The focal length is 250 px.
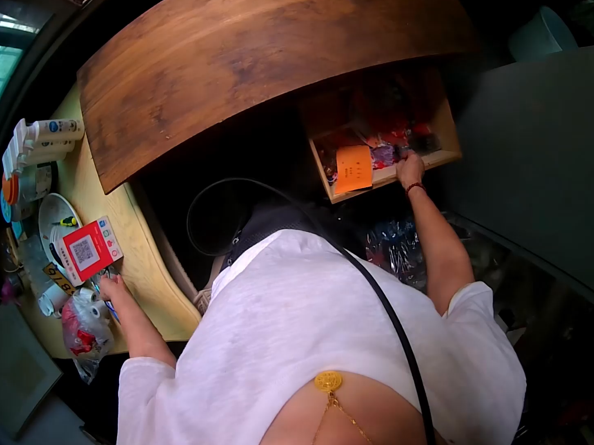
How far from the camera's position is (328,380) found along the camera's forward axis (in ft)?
0.533

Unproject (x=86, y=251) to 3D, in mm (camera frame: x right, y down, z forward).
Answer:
(-551, 72, 483)

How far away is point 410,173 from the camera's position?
50.2cm

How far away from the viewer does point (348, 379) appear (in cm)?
16.2

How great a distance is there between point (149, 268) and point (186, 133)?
0.399m

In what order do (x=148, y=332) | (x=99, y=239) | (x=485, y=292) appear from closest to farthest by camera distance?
(x=485, y=292)
(x=148, y=332)
(x=99, y=239)

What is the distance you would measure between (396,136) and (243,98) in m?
0.480

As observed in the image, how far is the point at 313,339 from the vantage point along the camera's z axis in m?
0.178

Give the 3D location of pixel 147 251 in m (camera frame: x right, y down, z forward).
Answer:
(-0.394, 0.075, 0.576)

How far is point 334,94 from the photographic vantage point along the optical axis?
651 mm

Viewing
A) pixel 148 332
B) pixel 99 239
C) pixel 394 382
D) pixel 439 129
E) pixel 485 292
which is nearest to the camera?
pixel 394 382

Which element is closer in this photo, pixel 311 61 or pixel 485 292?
pixel 485 292

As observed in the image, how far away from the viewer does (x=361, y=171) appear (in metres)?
0.655

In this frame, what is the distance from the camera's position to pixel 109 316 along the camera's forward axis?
2.157 feet

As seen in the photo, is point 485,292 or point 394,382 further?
point 485,292

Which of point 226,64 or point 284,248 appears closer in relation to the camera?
point 284,248

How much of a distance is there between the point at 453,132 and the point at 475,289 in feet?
1.672

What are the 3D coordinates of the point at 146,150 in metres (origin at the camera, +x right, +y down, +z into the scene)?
(-0.292, -0.137, 0.408)

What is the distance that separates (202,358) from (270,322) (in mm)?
66

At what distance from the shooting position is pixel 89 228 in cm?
50.1

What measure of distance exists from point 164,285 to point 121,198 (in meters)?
0.259

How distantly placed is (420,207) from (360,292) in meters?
0.311

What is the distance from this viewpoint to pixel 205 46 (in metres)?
0.354
